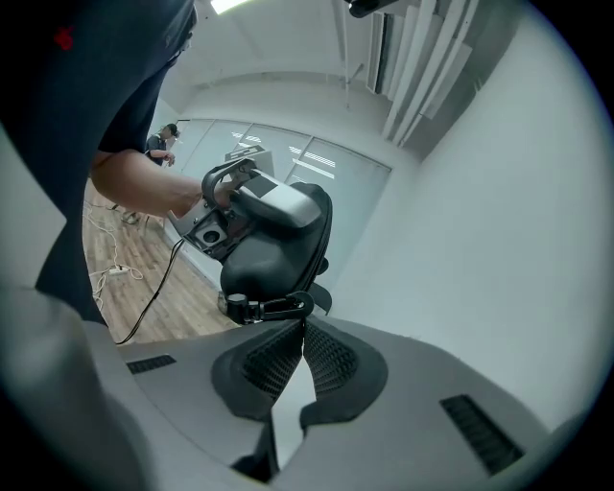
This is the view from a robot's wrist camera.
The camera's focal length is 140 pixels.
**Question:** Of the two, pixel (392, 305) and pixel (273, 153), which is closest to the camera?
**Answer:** pixel (392, 305)

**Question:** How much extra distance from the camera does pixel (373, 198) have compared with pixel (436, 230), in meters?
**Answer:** 0.90

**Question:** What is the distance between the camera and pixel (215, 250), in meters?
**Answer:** 0.17

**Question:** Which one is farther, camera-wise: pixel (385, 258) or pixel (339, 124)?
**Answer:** pixel (339, 124)

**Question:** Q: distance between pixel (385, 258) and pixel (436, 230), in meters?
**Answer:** 0.62

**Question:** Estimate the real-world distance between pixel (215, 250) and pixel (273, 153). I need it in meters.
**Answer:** 2.13

